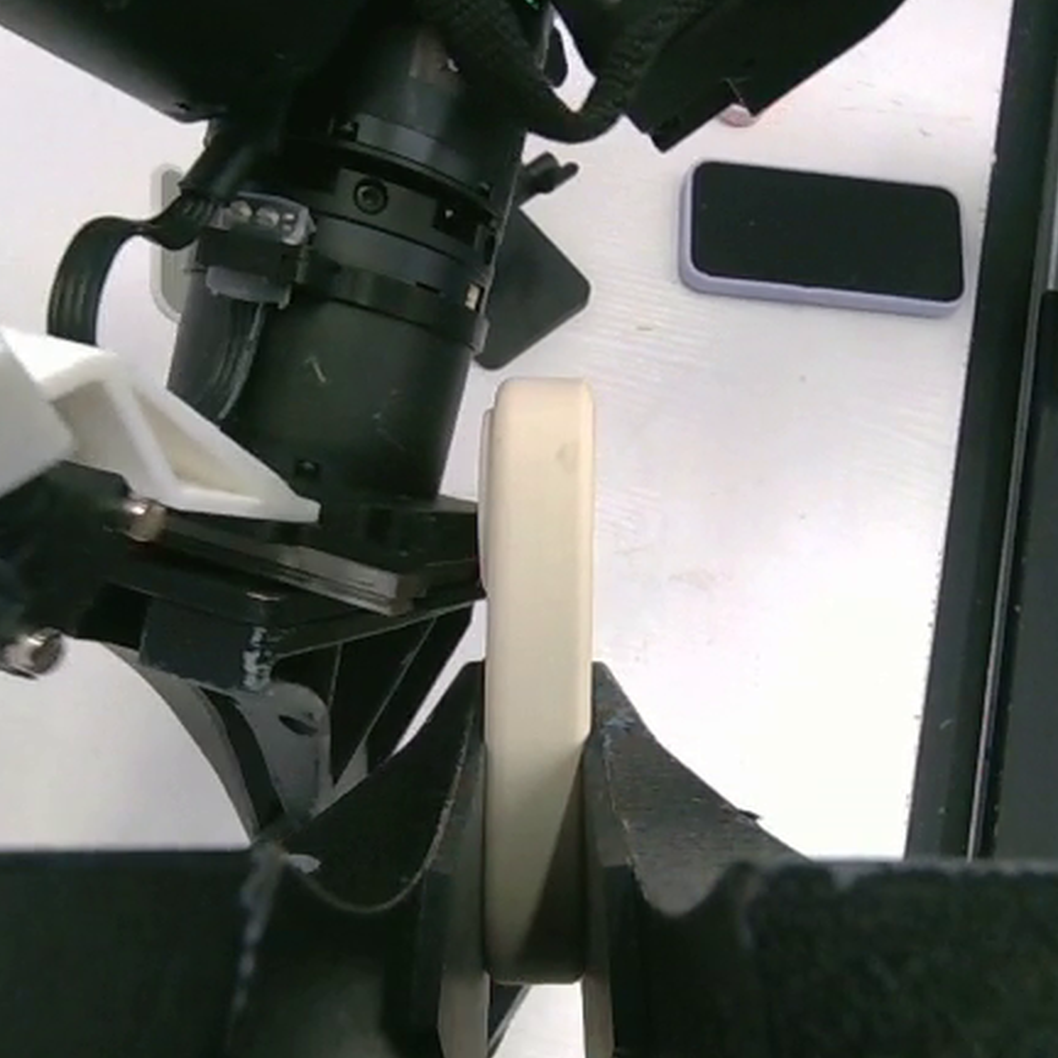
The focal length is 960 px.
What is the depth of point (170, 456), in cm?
12.2
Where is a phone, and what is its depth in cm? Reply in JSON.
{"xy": [770, 233], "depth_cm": 49.5}
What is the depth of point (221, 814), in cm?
40.3
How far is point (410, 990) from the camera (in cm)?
5.6
